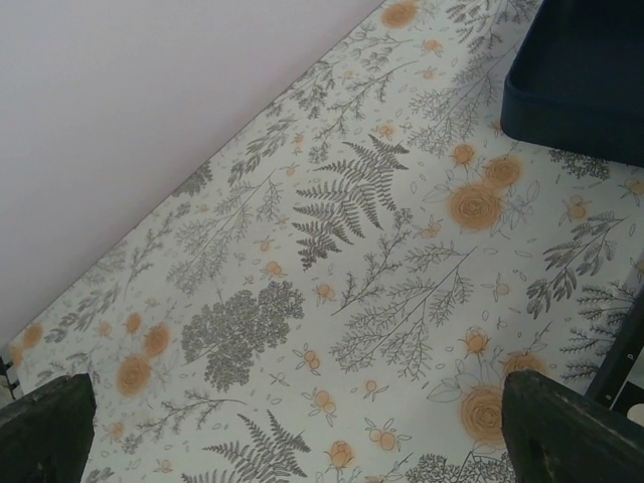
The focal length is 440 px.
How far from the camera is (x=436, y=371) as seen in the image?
1.149 feet

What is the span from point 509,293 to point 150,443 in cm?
34.1

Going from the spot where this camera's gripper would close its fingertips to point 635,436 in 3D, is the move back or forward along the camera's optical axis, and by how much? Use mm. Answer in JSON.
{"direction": "back", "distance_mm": 29}

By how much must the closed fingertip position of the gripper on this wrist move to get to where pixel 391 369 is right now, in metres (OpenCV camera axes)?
(0.062, 0.070, 0.264)

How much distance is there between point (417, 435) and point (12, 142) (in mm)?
424

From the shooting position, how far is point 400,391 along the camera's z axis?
0.351 m

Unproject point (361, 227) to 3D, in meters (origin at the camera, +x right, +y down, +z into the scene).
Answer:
(0.037, -0.013, 0.418)

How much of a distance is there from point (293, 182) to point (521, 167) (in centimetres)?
21.6

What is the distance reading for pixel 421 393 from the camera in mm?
347

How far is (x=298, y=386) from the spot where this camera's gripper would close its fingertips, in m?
0.294

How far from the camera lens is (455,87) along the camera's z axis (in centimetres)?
45.1

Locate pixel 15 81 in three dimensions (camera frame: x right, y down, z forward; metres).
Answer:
(-0.254, -0.133, 0.338)

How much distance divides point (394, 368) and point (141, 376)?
0.814ft

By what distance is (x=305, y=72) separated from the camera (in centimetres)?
52.0

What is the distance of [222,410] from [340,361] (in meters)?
0.116

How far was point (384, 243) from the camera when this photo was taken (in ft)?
1.331

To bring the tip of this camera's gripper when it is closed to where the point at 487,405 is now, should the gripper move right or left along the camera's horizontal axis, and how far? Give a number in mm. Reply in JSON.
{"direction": "right", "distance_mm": 128}

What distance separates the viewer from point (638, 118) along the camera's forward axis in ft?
1.076

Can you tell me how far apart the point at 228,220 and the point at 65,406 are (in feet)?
1.278

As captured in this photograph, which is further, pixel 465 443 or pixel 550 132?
pixel 550 132

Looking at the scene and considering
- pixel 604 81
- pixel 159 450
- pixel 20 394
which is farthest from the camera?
pixel 20 394

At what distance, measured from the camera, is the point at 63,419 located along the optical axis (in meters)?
0.080

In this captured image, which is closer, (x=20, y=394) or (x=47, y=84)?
(x=47, y=84)

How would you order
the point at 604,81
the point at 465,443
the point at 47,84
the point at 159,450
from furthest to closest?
the point at 604,81 > the point at 159,450 > the point at 47,84 > the point at 465,443

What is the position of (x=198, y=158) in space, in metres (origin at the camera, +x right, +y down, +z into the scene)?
(-0.149, -0.100, 0.513)

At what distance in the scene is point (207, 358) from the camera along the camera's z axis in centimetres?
40.8
